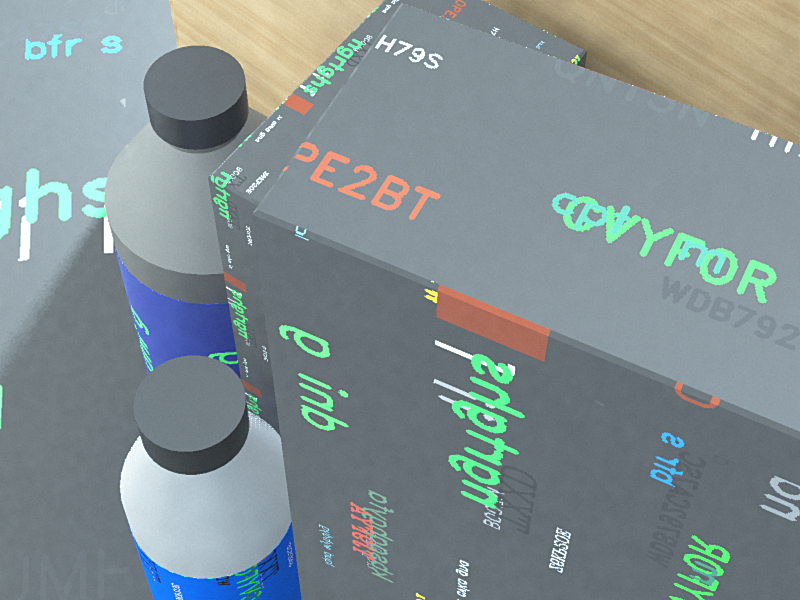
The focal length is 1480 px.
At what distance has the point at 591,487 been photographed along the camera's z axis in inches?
10.41

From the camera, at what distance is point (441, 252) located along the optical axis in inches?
9.53

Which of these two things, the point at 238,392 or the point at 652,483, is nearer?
the point at 652,483

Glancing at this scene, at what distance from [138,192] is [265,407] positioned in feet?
0.269

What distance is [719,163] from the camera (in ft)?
0.830

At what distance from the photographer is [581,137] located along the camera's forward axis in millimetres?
256

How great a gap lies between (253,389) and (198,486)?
7.8 cm

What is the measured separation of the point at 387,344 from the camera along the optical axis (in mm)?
259

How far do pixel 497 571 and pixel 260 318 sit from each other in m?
0.151

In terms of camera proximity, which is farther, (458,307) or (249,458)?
(249,458)

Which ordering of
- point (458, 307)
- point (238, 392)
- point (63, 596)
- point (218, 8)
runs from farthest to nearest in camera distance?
point (218, 8), point (63, 596), point (238, 392), point (458, 307)

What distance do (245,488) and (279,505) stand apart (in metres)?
0.017

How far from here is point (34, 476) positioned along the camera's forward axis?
545 millimetres

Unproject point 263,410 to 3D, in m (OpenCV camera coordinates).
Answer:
(-0.045, 0.036, 0.487)

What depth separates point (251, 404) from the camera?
0.489 meters

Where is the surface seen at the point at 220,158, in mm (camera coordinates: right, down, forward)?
(-54, -43, 446)

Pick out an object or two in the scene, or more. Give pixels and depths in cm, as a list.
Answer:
- bottle [207, 489]: 40.7 cm

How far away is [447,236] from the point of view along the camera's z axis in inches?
9.60
